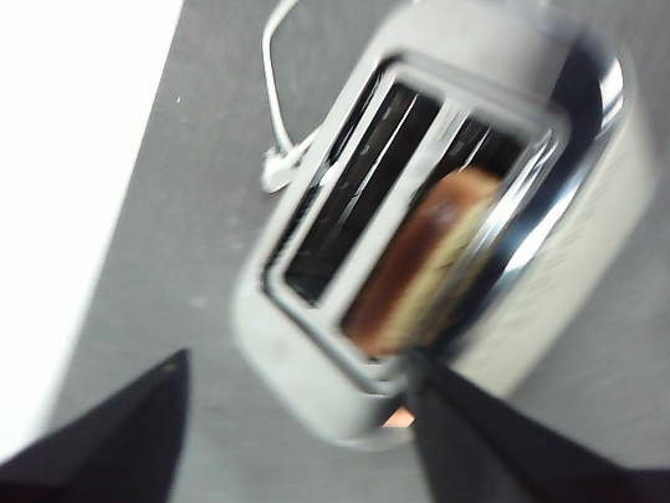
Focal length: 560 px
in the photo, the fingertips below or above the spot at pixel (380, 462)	above
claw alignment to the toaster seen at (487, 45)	right by 99 millimeters, up by 69 millimeters
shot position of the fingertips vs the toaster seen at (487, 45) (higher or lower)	lower
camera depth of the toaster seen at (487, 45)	297 millimeters
